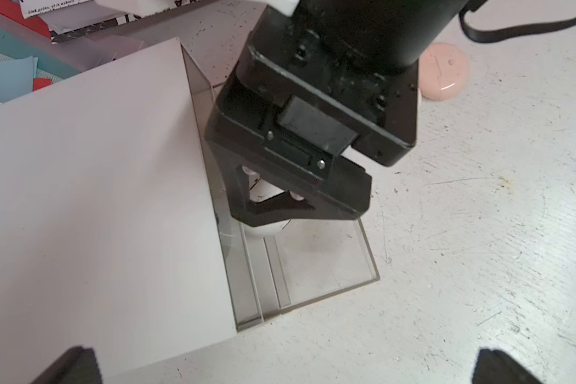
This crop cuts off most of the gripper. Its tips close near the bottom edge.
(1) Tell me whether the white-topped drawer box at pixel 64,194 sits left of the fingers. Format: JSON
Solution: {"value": true}
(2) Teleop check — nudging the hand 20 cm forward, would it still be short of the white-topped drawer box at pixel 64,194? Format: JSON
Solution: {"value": false}
